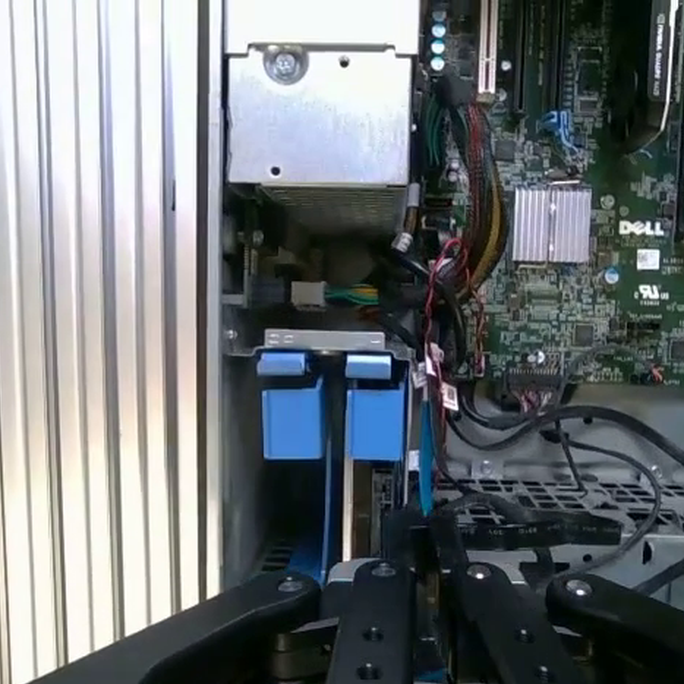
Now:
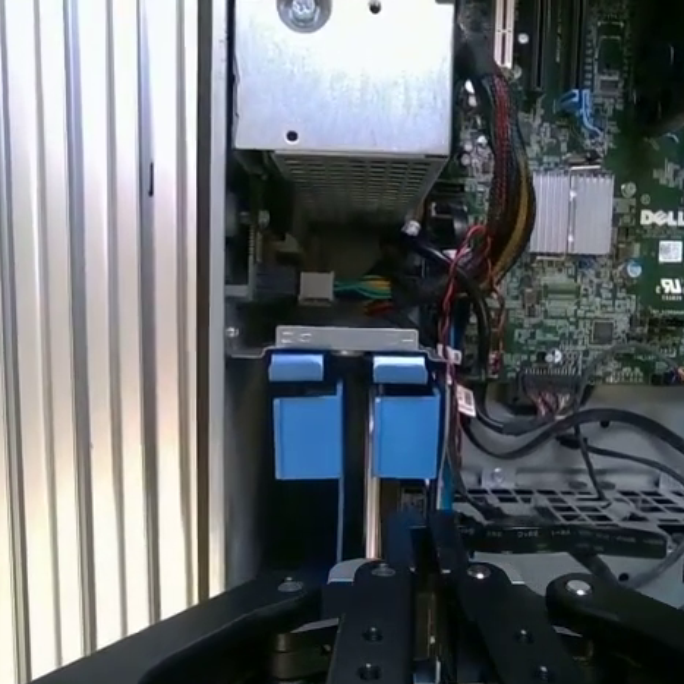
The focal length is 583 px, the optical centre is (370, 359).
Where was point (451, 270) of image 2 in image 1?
[431, 279]
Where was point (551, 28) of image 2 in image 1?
[533, 54]
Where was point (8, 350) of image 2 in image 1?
[48, 349]
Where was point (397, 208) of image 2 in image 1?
[383, 224]
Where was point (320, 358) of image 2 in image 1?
[301, 356]
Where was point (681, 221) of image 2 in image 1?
[658, 231]
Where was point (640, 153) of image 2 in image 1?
[619, 167]
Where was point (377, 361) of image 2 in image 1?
[349, 359]
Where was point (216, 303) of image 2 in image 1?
[212, 310]
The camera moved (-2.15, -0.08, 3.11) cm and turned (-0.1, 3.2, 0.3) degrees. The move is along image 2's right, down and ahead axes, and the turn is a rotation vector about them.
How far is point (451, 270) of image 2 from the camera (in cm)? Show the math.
Same point in image 1: (431, 279)
Lens distortion: small
Without the rotation = (431, 279) rotated by (0.1, -3.2, -0.3) degrees = (398, 278)
Disparity in x = 398 - 451 = -53 px
Pixels from centre = 398 - 370 = 28 px
Depth = (focal length * move right - pixels from centre * move ahead) / disparity = (583 * (-2.15) - 28 * 3.11) / (-53) = (-1253.45 - 87.08) / (-53) = -1340.53 / (-53) = 25.3 cm
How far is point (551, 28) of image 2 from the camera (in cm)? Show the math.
Same point in image 1: (533, 54)
Lens distortion: small
Without the rotation = (533, 54) rotated by (0.1, -3.2, -0.3) degrees = (497, 56)
Disparity in x = 497 - 551 = -54 px
Pixels from centre = 497 - 370 = 127 px
Depth = (focal length * move right - pixels from centre * move ahead) / disparity = (583 * (-2.15) - 127 * 3.11) / (-54) = (-1253.45 - 394.97) / (-54) = -1648.42 / (-54) = 30.5 cm
